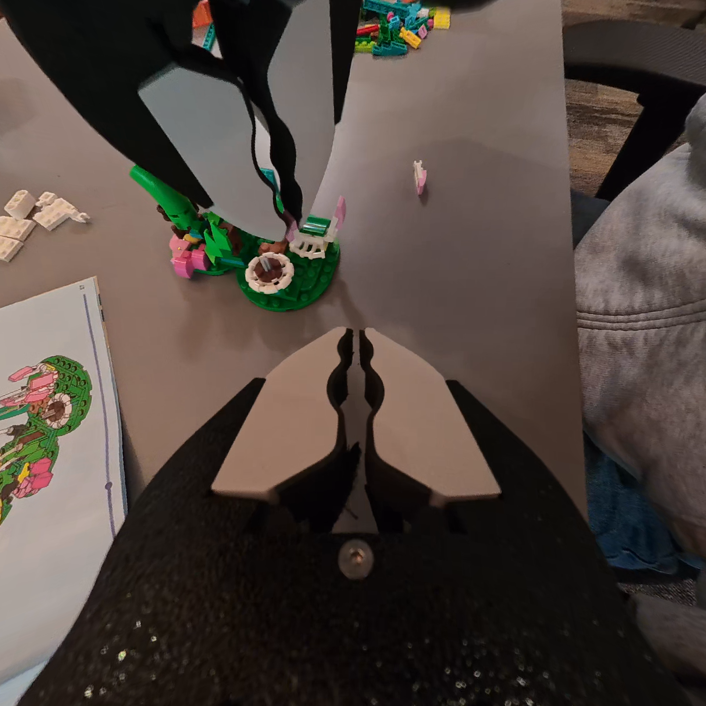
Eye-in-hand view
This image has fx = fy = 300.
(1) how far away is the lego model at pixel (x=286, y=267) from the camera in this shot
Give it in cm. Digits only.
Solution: 17.6
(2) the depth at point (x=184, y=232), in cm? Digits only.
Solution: 18.6
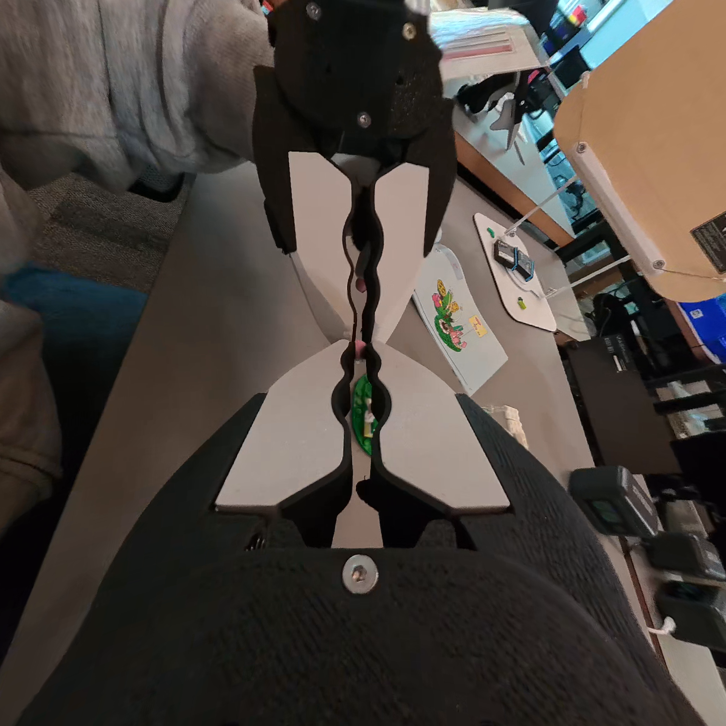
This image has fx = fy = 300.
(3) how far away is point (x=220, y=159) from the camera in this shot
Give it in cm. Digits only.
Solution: 22.7
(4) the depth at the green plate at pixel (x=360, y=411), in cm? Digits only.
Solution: 25.3
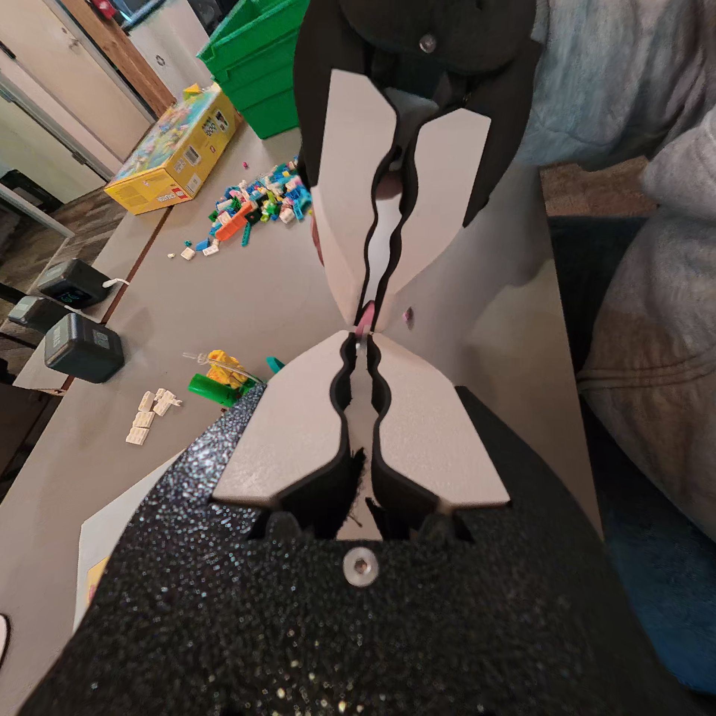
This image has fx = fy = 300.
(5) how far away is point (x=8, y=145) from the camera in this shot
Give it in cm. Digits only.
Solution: 334.7
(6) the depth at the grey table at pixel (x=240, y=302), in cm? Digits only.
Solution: 35.2
